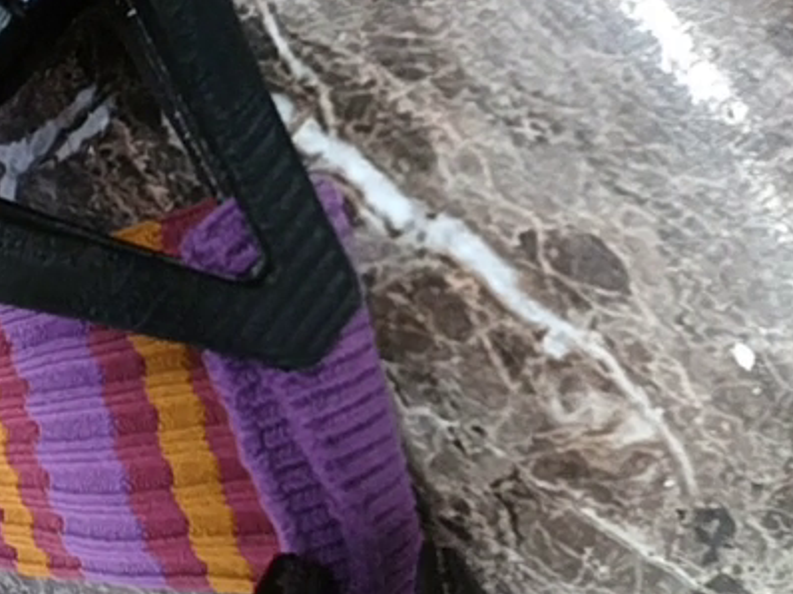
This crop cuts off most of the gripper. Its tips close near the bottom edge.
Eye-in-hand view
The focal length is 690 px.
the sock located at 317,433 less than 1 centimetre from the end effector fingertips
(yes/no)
No
